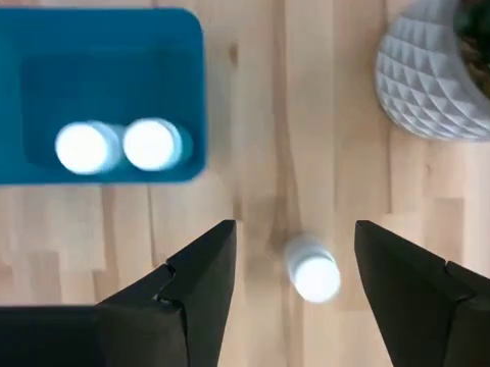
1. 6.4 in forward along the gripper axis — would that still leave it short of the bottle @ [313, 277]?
no
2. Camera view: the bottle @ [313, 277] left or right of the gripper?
That's right.
